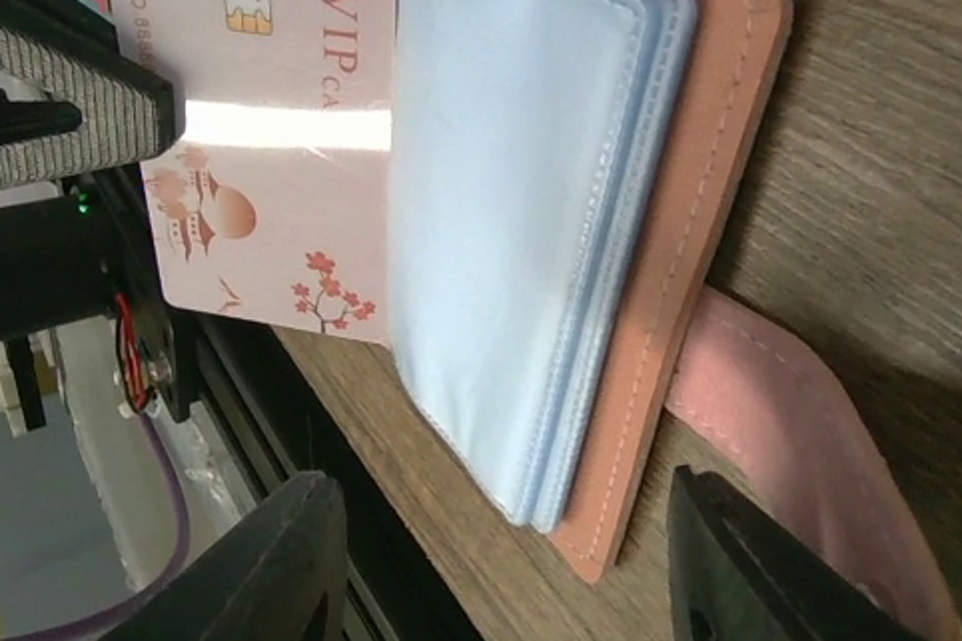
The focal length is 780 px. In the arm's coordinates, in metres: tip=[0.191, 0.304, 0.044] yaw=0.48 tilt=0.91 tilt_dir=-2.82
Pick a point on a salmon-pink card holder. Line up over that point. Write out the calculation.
Salmon-pink card holder: at (737, 118)
Spot straight below the gripper: (664, 438)
Offset right in the image ≈ 0.008 m
Offset up in the image ≈ 0.048 m
Image right, in the arm's axes = (cos(yaw), sin(yaw)) = (cos(0.48), sin(0.48)) = (0.887, 0.462)
Image up, in the arm's axes = (-sin(yaw), cos(yaw)) = (-0.462, 0.887)
Move = offset right × image right + offset up × image up = 0.008 × (0.887, 0.462) + 0.048 × (-0.462, 0.887) = (-0.015, 0.046) m
Goal = tip + move = (0.191, 0.304) + (-0.015, 0.046) = (0.176, 0.350) m
Length of the move = √((-0.015)² + 0.046²) = 0.048 m
Lined up already (within 0.02 m)? 0.048 ≥ 0.02, so no
